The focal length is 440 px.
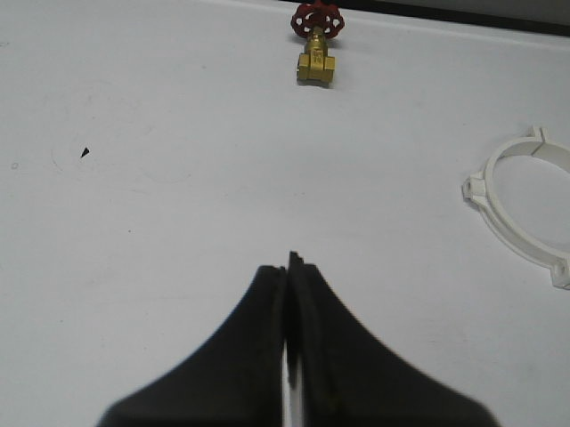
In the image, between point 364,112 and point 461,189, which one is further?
point 364,112

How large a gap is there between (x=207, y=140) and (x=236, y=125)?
31 mm

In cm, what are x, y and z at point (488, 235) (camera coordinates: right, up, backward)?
(16.8, -3.4, -36.5)

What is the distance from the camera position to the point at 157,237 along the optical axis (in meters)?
0.329

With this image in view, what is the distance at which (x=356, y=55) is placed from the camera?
18.13 inches

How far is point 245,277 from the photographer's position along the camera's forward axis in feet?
1.055

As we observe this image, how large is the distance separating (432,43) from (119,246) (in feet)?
1.266

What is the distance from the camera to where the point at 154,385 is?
2.55 inches

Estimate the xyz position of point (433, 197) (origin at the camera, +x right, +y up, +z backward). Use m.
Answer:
(0.127, -0.004, -0.377)

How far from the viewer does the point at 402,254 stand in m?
0.346

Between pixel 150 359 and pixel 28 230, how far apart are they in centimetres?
13.2

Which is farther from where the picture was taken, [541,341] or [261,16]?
[261,16]

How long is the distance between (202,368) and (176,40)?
42.4 centimetres

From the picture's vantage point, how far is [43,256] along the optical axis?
31.2cm

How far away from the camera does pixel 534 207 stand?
385mm

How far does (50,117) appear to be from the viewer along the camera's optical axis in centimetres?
37.3

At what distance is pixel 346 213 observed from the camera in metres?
0.359

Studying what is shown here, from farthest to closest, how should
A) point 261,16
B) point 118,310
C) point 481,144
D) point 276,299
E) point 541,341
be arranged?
point 261,16 > point 481,144 > point 541,341 > point 118,310 > point 276,299

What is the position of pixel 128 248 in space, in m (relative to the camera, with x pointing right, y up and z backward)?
(-0.115, -0.040, -0.322)

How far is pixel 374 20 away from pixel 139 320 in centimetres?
39.7

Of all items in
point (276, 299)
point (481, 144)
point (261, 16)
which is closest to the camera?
point (276, 299)

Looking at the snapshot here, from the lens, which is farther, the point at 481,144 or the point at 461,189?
the point at 481,144

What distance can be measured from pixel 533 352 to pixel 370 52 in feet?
1.033
